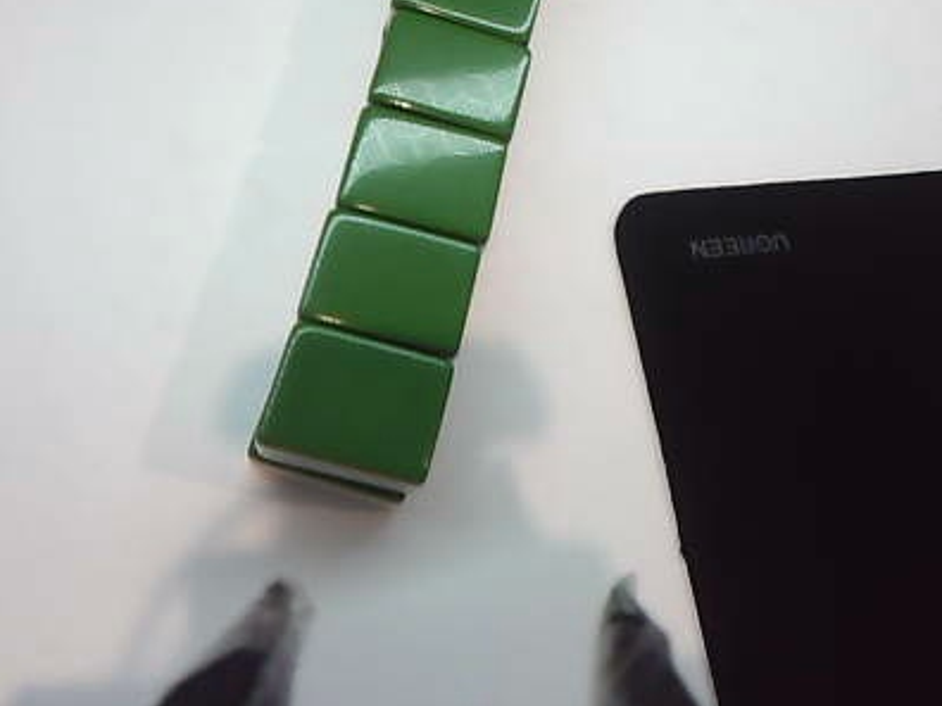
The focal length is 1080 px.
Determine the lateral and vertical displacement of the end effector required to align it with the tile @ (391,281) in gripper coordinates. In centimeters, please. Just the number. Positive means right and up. (-3.5, -7.9)
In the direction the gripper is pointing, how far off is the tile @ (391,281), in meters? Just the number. 0.176
